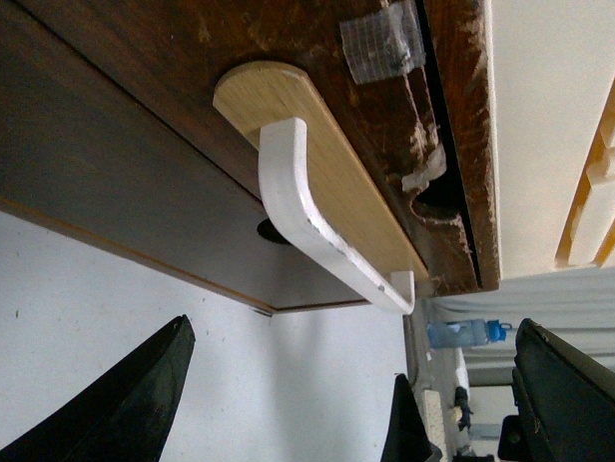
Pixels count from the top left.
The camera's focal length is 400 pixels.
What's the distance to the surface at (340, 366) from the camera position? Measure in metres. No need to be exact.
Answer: The surface at (340, 366) sits about 0.52 m away.
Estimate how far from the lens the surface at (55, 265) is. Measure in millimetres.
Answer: That's 208 mm.
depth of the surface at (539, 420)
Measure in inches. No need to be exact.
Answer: 4 in.
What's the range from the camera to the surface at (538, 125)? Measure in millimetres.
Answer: About 132 mm.
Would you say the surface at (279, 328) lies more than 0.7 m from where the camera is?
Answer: No.
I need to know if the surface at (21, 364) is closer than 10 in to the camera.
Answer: Yes.
